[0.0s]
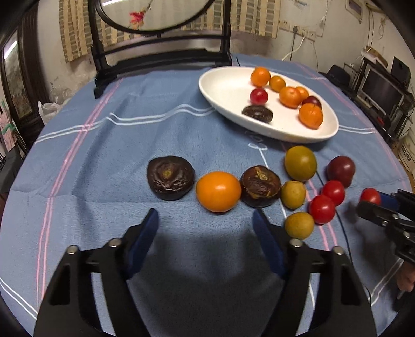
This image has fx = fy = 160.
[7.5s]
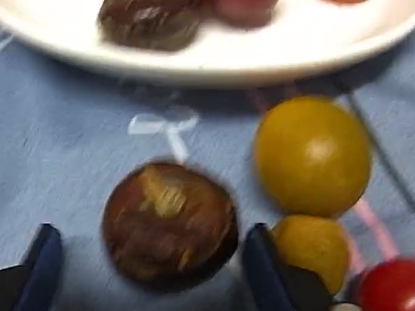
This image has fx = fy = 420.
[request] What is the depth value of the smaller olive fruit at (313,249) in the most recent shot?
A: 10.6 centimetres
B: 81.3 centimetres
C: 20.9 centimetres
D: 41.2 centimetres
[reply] A
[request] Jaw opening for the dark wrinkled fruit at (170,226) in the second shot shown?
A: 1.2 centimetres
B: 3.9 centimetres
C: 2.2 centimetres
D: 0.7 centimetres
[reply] B
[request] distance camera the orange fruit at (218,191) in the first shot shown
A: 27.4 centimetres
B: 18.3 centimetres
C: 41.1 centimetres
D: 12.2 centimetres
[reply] D
